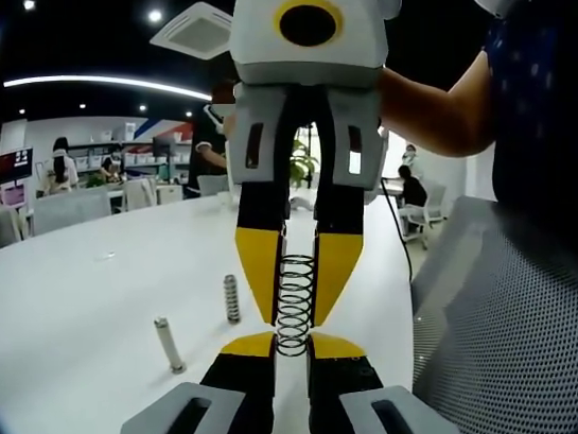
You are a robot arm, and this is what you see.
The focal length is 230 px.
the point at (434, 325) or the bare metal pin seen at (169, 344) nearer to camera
the bare metal pin seen at (169, 344)
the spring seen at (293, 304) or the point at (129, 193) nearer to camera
the spring seen at (293, 304)
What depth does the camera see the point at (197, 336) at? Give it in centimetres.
20.3 cm
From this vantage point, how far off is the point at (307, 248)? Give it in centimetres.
49.3 cm
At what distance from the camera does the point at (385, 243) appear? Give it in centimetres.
54.2 cm
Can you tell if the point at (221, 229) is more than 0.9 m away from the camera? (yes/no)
no
